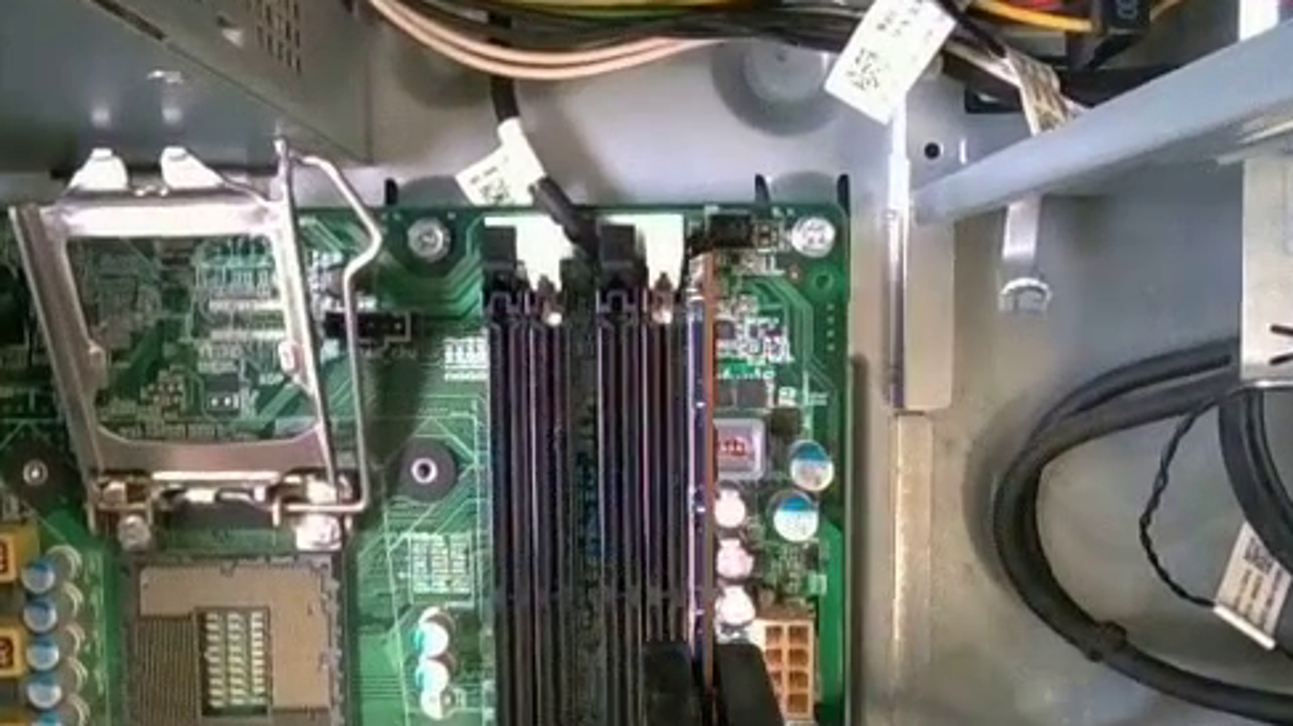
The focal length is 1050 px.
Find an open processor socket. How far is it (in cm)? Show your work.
Pixel: (229, 666)
Edge pixels: (130, 668), (337, 662)
Size in the image = √((337 - 130)² + (668 - 662)²) = 207 px
Real size ≈ 4.0 cm
Depth = focal length × real size / size in the image = 1050 × 4.0 / 207 = 20.3 cm
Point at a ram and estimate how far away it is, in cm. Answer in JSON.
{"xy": [698, 547], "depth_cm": 19.0}
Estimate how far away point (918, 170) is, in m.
0.200
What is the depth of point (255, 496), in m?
0.193
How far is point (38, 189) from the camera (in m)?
0.202
